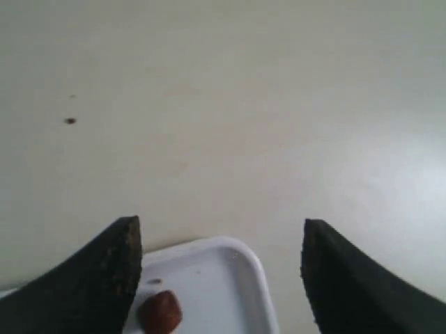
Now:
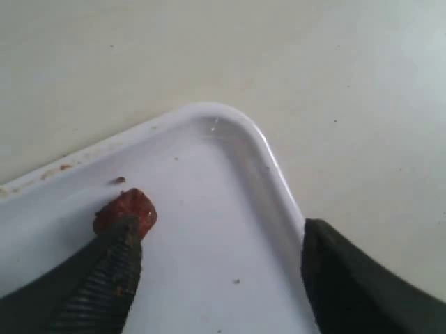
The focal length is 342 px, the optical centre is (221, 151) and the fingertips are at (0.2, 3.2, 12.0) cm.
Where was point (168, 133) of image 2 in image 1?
[200, 253]
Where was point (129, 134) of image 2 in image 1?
[176, 249]
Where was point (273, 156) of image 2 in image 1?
[266, 284]
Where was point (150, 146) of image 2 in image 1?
[186, 260]
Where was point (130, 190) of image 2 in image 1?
[167, 291]
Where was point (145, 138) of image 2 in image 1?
[185, 254]
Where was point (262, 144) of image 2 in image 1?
[260, 273]
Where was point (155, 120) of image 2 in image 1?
[195, 242]
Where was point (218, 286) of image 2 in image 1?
out of view
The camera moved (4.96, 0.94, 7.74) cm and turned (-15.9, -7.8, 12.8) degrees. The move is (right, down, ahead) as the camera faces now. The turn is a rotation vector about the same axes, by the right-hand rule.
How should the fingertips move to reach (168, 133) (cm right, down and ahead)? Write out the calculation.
Match in image 1: (200, 253)
Lens distortion: small
With the camera's turn undone = (200, 253) rotated by (15.9, 7.8, -12.8) degrees = (258, 153)
Shift in x = 258 - 168 = 90 px
Pixels from centre = 258 - 221 = 37 px
Depth = (focal length * move right - pixels from centre * move ahead) / shift = (342 * 4.96 - 37 * 7.74) / 90 = (1696.32 - 286.38) / 90 = 1409.94 / 90 = 15.7 cm
Right of the camera = (x - centre x) * depth / focal length = (168 - 221) * 15.7 / 342 = -2.4 cm
Down from the camera = (y - centre y) * depth / focal length = (133 - 151) * 15.7 / 342 = -0.8 cm
From the fingertips = (right, down, depth) - fingertips = (-2.4, -0.8, 15.7) - (0.2, 3.2, 12.0) = (-2.6, -4.0, 3.7) cm
Would closing now pinch that exact spot? no
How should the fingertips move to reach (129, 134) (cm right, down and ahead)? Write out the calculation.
Match in image 1: (176, 249)
Lens distortion: small
With the camera's turn undone = (176, 249) rotated by (15.9, 7.8, -12.8) degrees = (235, 154)
Shift in x = 235 - 129 = 106 px
Pixels from centre = 235 - 221 = 14 px
Depth = (focal length * move right - pixels from centre * move ahead) / shift = (342 * 4.96 - 14 * 7.74) / 106 = (1696.32 - 108.36) / 106 = 1587.96 / 106 = 15.0 cm
Right of the camera = (x - centre x) * depth / focal length = (129 - 221) * 15.0 / 342 = -4.0 cm
Down from the camera = (y - centre y) * depth / focal length = (134 - 151) * 15.0 / 342 = -0.7 cm
From the fingertips = (right, down, depth) - fingertips = (-4.0, -0.7, 15.0) - (0.2, 3.2, 12.0) = (-4.2, -3.9, 3.0) cm
Would closing now pinch that exact spot? no
